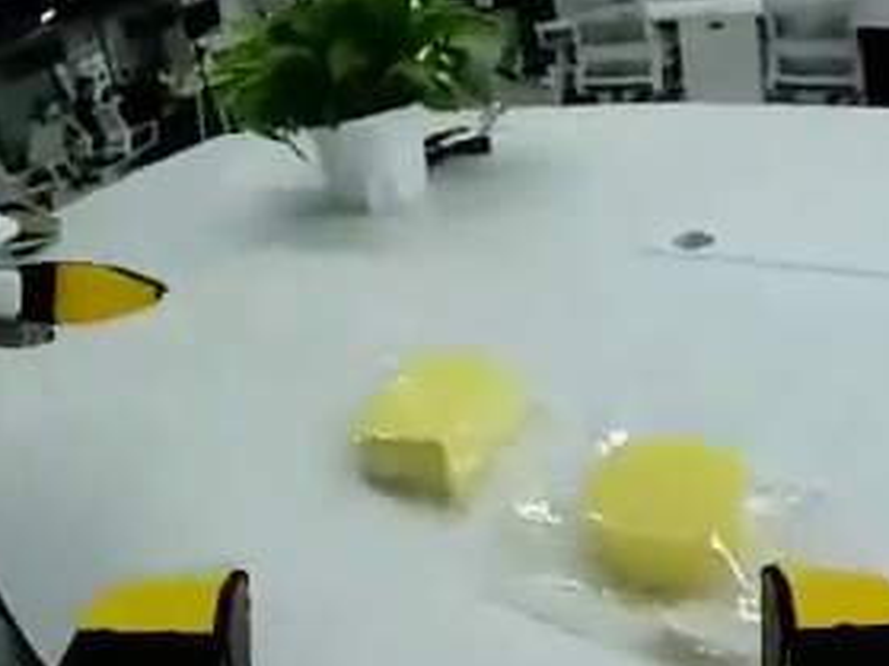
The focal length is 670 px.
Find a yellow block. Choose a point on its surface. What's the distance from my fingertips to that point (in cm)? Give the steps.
Where the fingertips would meet: at (562, 556), depth ≈ 12.8 cm
Yellow block: at (454, 406), depth ≈ 38.2 cm
Forward = object depth - fingertip depth = 38.2 - 12.8 = 25.4 cm
Right of the fingertips ≈ -4.1 cm
Down from the fingertips ≈ 1.6 cm
Distance = √(forward² + right² + down²) = √(25.4² + (-4.1)² + 1.6²) = 25.8 cm
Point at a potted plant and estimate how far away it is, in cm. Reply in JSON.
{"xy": [348, 68], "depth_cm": 74.0}
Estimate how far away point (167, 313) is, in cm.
70.1
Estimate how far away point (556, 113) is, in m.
1.274
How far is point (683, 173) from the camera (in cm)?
81.6
